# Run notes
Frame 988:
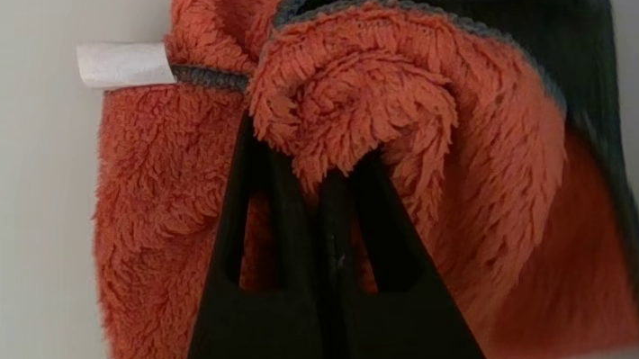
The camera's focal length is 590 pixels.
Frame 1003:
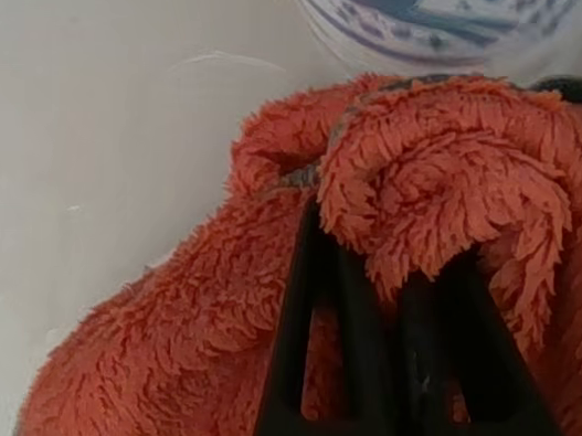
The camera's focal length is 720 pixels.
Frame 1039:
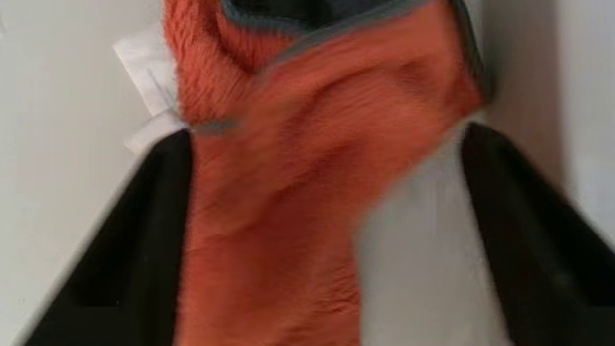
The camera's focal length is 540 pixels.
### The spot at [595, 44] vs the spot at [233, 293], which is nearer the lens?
spot at [595, 44]

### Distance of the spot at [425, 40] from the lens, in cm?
14.1

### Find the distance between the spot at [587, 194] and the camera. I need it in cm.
12.7

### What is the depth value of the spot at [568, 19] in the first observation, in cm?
13.4

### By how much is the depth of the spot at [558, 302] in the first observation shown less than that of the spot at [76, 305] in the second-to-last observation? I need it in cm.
3.8

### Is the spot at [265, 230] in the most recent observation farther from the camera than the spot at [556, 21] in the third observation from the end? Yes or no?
Yes

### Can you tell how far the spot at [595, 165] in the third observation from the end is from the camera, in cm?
13.7

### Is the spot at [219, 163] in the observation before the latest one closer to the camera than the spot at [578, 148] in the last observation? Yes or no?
No

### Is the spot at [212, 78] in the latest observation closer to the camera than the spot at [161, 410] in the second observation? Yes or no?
No

